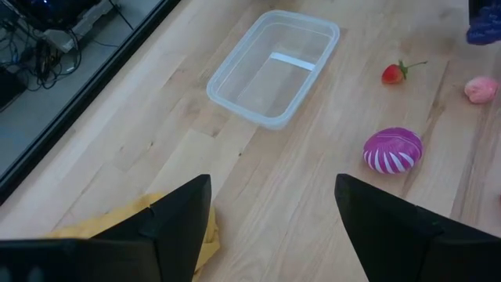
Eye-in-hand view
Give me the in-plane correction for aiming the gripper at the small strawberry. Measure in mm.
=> Right: 173mm; up: 32mm.
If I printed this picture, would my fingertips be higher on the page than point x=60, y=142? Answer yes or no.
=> No.
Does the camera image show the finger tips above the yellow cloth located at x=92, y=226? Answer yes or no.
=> Yes.
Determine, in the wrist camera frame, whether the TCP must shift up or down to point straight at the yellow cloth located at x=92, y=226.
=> Down.
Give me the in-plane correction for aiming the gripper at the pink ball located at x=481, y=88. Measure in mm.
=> Right: 248mm; up: 16mm.
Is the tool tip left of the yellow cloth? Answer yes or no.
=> No.
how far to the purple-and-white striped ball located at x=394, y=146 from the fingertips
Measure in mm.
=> Approx. 195mm.
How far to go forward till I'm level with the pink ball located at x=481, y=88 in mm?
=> Approx. 192mm.
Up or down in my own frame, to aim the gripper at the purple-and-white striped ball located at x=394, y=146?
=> Down.
